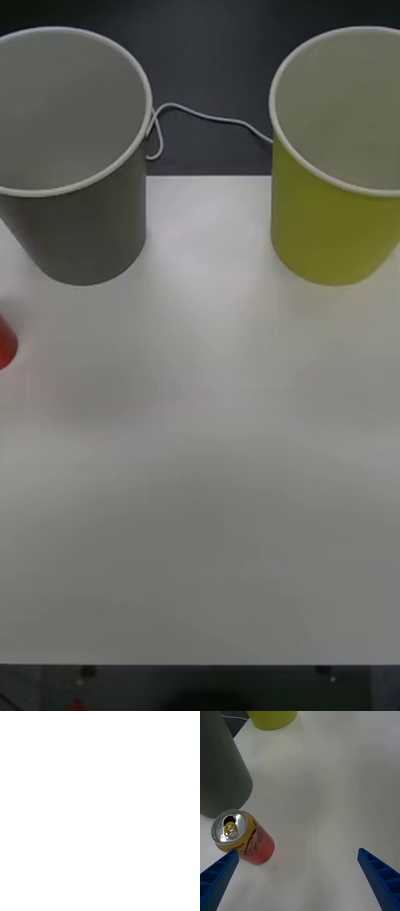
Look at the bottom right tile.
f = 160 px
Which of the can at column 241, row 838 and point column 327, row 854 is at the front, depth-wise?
The can at column 241, row 838, it seems.
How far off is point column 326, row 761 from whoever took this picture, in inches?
It's about 16.5 inches away.
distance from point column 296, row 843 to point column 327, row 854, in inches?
Approximately 2.5 inches.
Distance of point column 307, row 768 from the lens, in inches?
I'd estimate 16.4 inches.
